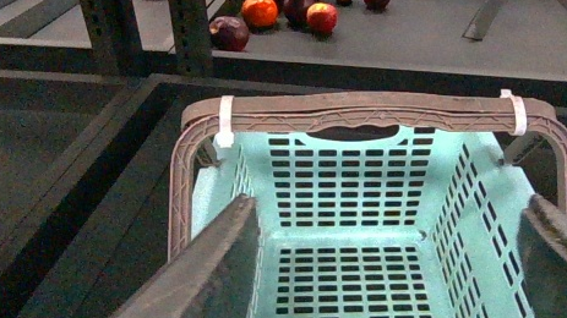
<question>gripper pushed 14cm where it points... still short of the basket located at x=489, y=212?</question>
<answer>Yes.</answer>
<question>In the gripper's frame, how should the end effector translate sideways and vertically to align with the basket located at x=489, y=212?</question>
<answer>Right 13.0cm, down 24.6cm.</answer>
